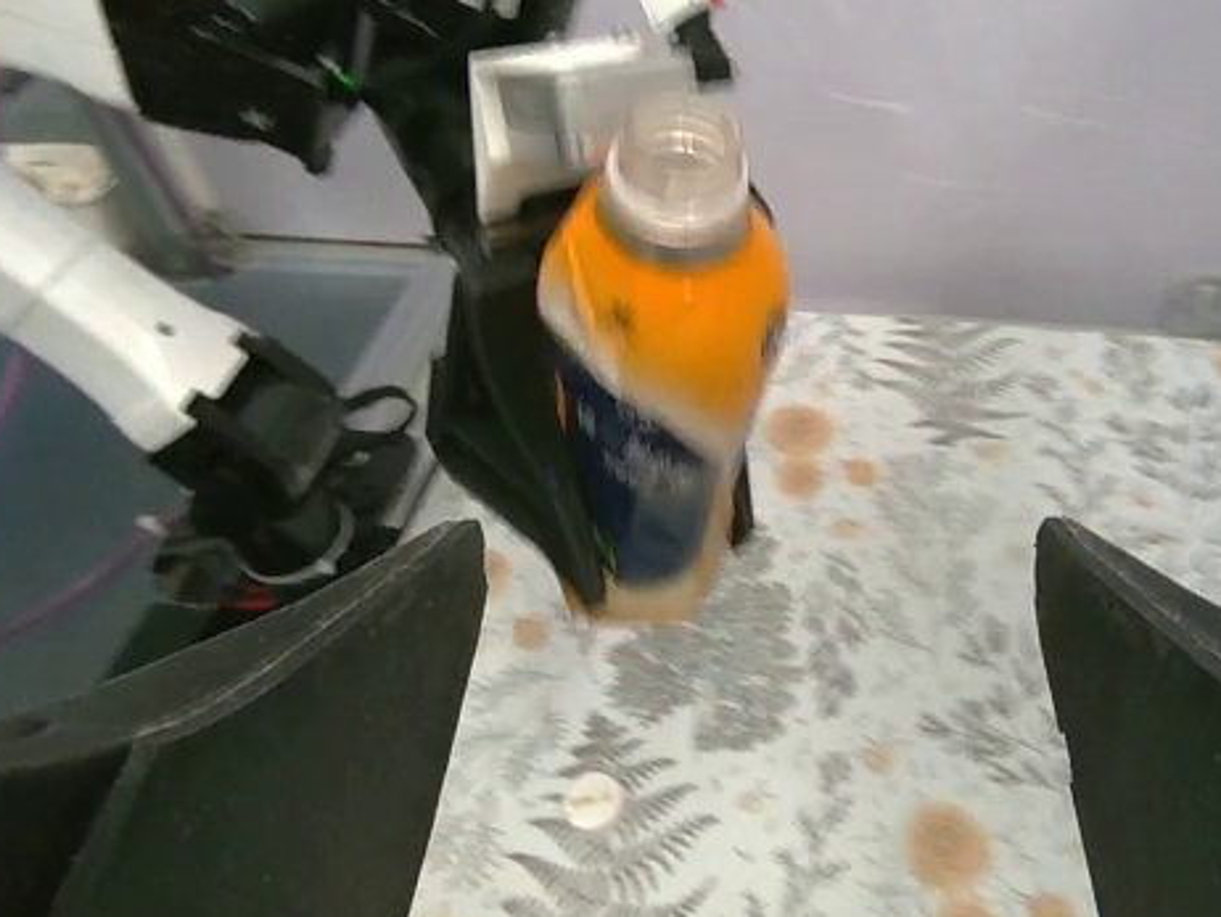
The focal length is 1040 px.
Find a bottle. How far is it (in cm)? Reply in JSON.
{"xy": [664, 278], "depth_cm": 22.7}
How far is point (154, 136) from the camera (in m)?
0.779
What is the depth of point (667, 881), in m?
0.484
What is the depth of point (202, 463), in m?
0.522
